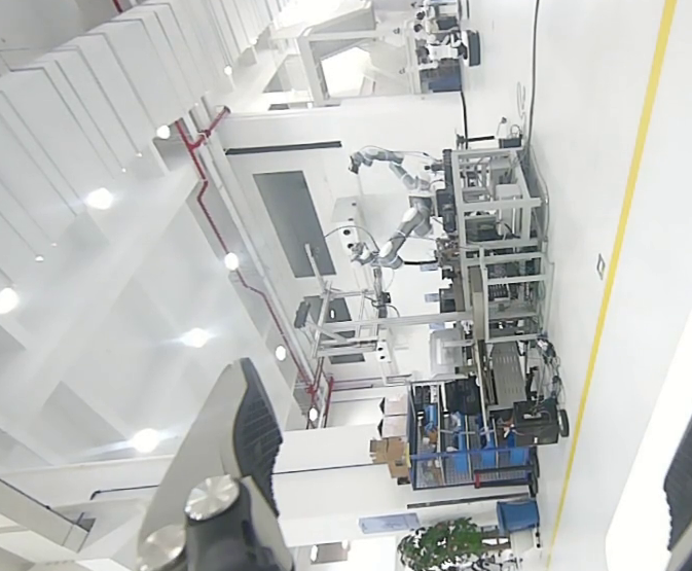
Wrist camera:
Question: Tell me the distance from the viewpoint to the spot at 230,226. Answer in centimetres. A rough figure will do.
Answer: about 712 cm

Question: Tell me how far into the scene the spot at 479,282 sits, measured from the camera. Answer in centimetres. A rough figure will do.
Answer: about 425 cm

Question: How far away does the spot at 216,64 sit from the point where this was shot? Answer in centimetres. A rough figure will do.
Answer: about 559 cm

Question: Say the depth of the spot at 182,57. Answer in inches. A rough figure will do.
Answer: about 205 in

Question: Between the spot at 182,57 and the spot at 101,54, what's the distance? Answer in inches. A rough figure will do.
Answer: about 35 in

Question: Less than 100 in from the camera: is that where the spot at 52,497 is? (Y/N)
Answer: N

